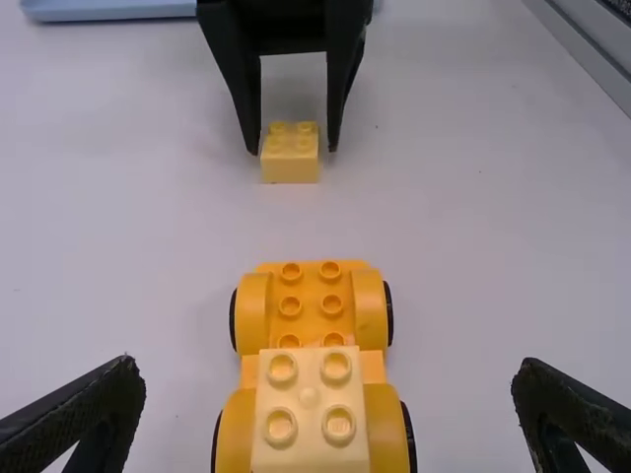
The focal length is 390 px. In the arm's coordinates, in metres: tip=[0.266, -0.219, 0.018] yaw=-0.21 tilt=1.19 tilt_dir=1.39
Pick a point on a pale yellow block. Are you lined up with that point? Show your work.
Pale yellow block: pixel (308, 414)
Spot straight below the gripper: (332, 407)
Offset right in the image ≈ -0.007 m
Offset up in the image ≈ -0.001 m
Image right, in the arm's axes = (cos(yaw), sin(yaw)) = (cos(-0.21), sin(-0.21)) = (0.978, -0.208)
Image up, in the arm's axes = (-sin(yaw), cos(yaw)) = (0.208, 0.978)
Move = offset right × image right + offset up × image up = -0.007 × (0.978, -0.208) + (-0.001) × (0.208, 0.978) = (-0.007, 0.000) m
Target = tip + move = (0.266, -0.219) + (-0.007, 0.000) = (0.259, -0.219) m
Length of the move = √((-0.007)² + 0.000²) = 0.007 m
Lined up (within 0.02 m)? 0.007 < 0.02, so yes
